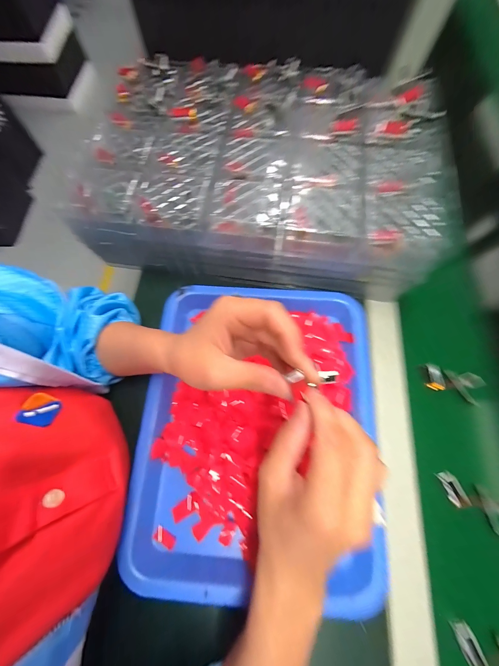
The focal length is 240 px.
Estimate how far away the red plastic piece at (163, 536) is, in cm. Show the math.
Edge pixels: (154, 532), (175, 544)
Physical span ≈ 2.6 cm
Span in the image = √((175 − 154)² + (544 − 532)²) = 24 px
Depth = focal length × physical span ÷ span in the image = 240 × 2.6 ÷ 24 = 26.0 cm
